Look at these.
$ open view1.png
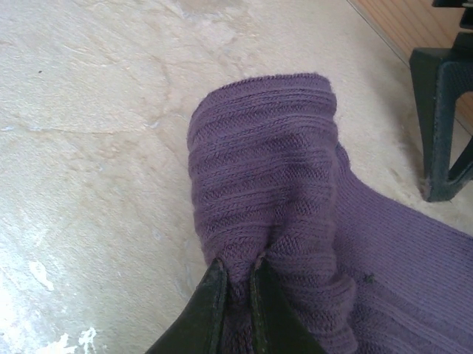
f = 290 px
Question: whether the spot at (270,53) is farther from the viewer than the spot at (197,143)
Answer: Yes

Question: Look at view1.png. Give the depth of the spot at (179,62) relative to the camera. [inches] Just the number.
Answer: 5.8

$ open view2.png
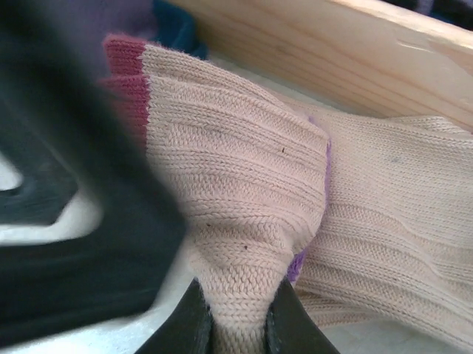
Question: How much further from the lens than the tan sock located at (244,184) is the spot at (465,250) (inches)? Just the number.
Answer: 1.0

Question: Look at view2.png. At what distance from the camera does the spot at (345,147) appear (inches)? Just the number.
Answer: 4.6

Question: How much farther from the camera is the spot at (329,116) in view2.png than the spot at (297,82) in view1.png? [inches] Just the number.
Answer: 1.5

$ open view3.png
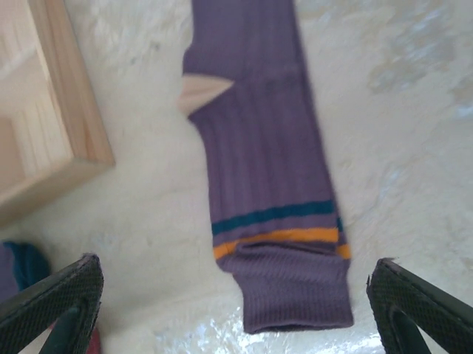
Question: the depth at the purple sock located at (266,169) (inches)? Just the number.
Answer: 8.6

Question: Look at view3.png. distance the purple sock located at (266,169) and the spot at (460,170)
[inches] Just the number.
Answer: 5.0

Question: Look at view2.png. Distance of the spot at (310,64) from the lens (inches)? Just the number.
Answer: 4.7

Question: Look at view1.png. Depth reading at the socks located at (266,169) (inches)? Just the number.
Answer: 3.5

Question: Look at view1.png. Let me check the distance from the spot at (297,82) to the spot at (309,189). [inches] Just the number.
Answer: 1.3

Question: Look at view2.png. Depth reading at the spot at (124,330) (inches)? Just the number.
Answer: 4.1

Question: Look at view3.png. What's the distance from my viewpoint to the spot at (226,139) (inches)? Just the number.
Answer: 9.1

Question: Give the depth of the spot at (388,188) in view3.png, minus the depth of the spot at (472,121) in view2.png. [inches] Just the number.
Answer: 3.9

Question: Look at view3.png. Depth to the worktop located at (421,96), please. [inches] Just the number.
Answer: 7.9

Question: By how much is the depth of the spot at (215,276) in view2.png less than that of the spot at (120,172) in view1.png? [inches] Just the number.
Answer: 2.2

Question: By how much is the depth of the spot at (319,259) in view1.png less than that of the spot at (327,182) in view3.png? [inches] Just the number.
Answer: 4.9

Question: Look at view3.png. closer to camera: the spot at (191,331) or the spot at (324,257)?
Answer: spot at (324,257)

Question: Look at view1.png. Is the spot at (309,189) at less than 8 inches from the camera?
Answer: Yes

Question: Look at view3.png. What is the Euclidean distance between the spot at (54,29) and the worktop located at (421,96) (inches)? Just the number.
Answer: 12.9

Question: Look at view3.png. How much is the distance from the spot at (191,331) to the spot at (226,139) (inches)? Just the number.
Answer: 6.3

